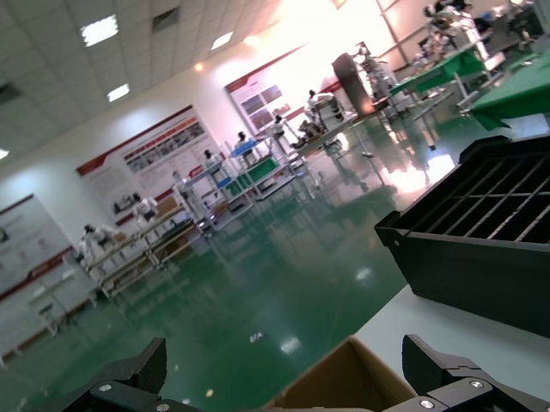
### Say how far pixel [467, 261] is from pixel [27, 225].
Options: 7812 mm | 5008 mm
7812 mm

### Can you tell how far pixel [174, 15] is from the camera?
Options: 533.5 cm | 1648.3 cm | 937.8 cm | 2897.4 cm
533.5 cm

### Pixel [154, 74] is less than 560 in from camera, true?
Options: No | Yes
Yes

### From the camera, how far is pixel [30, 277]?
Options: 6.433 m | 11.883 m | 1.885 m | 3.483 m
6.433 m

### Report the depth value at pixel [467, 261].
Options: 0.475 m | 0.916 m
0.475 m

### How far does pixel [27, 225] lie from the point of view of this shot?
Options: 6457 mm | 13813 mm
6457 mm

